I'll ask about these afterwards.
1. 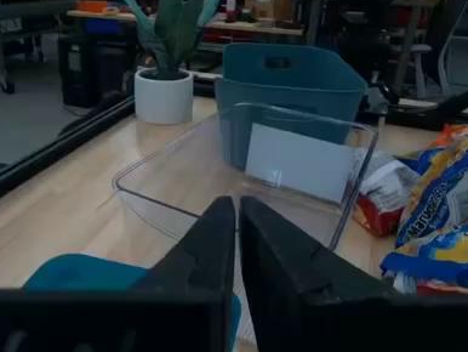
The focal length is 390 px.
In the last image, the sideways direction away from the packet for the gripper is left.
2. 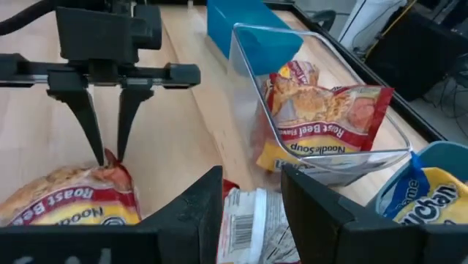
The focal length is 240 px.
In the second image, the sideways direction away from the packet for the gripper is right.
